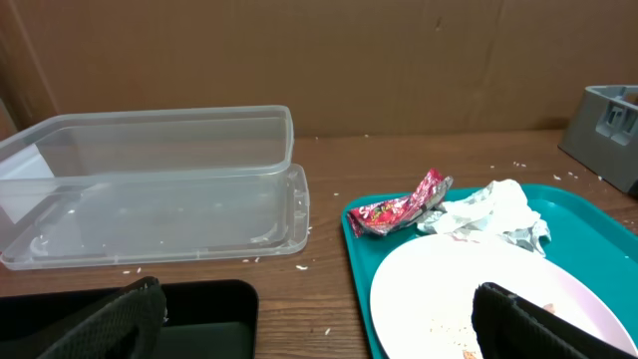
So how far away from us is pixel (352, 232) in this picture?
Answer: Approx. 36.5 cm
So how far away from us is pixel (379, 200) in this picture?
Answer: Approx. 40.9 cm
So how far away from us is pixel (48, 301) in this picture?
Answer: Approx. 24.7 cm
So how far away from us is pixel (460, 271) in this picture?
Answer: Approx. 30.7 cm
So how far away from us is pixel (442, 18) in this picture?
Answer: Approx. 52.3 cm
